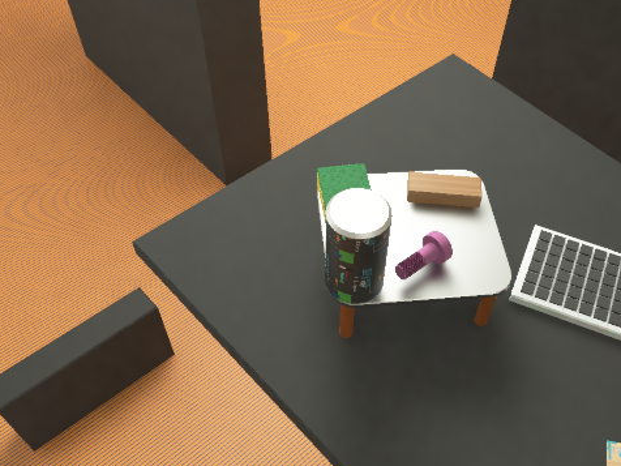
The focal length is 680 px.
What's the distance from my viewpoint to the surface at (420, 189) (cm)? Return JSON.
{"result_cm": 82.2}
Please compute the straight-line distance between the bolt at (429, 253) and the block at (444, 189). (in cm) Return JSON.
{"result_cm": 10.7}
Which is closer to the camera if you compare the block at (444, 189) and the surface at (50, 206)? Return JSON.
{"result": "block at (444, 189)"}
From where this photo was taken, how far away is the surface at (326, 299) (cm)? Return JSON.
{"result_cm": 85.6}
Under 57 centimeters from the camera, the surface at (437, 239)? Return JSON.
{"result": false}
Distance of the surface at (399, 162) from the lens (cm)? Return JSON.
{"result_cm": 100.8}
